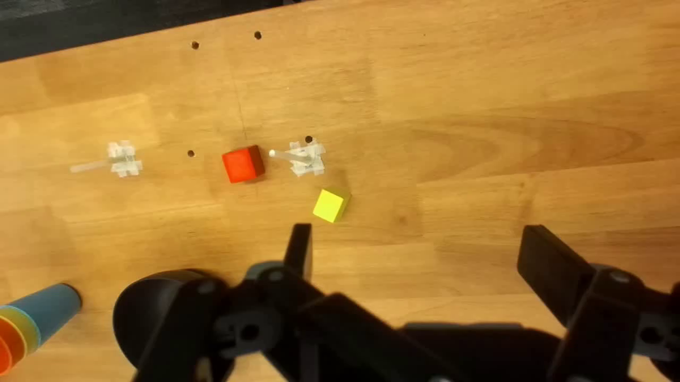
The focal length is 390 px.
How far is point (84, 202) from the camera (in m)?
0.56
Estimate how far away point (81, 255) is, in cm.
58.7
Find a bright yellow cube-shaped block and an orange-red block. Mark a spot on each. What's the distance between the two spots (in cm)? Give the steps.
Bright yellow cube-shaped block: at (331, 203), depth ≈ 45.9 cm
Orange-red block: at (244, 166), depth ≈ 46.8 cm
Gap across the image ≈ 11.4 cm
Depth gap = 46.8 - 45.9 = 0.9 cm
Total distance = √(gap across the image² + depth gap²) = √(11.4² + 0.9²) = 11.4 cm
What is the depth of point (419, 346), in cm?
7.8
